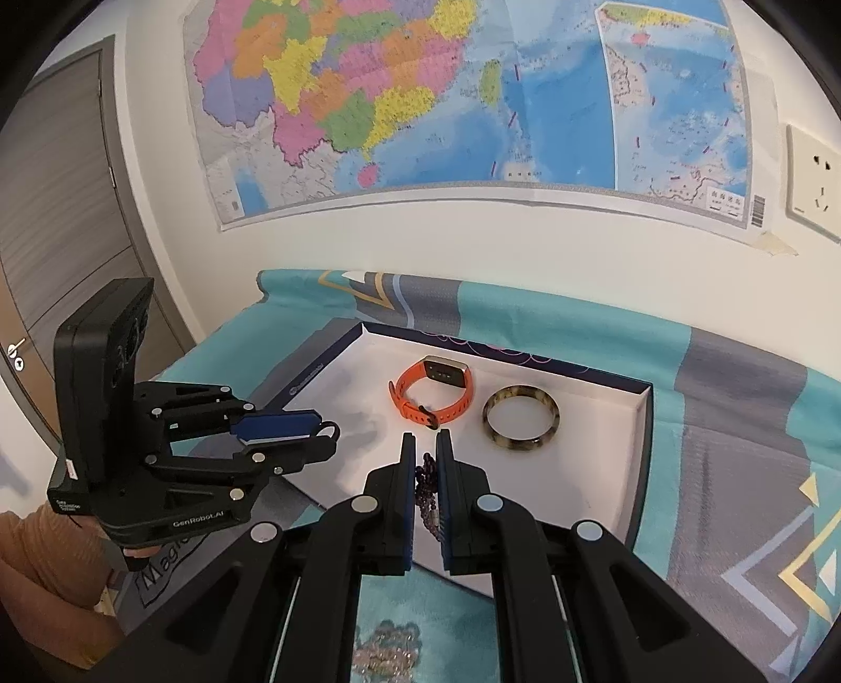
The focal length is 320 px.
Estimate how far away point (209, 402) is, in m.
0.18
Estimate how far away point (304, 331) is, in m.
0.43
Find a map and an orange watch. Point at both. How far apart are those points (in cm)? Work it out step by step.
Map: at (316, 100), depth ≈ 29.8 cm
Orange watch: at (445, 371), depth ≈ 28.3 cm
Gap across the image ≈ 38.1 cm
Depth gap = 29.8 − 28.3 = 1.5 cm
Straight-line distance = √(gap across the image² + depth gap²) = √(38.1² + 1.5²) = 38.1 cm
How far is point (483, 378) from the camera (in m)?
0.28
